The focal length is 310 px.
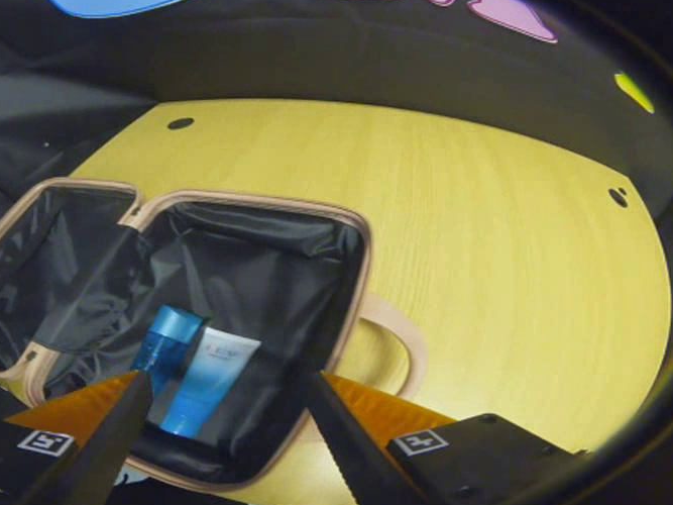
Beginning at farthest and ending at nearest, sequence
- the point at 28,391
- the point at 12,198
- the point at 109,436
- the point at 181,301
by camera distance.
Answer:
the point at 12,198 → the point at 181,301 → the point at 28,391 → the point at 109,436

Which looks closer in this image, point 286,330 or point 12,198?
point 286,330

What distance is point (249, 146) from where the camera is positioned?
458 mm

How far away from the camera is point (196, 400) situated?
21.9 centimetres

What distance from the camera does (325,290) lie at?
0.297m

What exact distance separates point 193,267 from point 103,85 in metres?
0.471

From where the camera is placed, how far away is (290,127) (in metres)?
0.479

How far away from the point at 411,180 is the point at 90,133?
604mm

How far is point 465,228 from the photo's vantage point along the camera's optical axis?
370 millimetres

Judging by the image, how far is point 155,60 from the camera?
1.253ft

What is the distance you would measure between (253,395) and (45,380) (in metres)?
0.198

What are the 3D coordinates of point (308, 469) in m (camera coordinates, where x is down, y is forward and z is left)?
(0.213, 0.205, 0.001)

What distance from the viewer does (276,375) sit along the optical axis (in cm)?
25.1

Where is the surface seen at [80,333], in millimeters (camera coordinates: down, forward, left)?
(84, 195, 227)

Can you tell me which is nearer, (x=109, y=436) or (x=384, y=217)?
(x=109, y=436)

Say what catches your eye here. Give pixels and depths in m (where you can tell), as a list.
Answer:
- lid [33,280]
- blue bottle [166,344]: 0.232 m

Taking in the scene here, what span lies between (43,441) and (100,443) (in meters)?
0.020

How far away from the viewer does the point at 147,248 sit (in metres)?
0.272
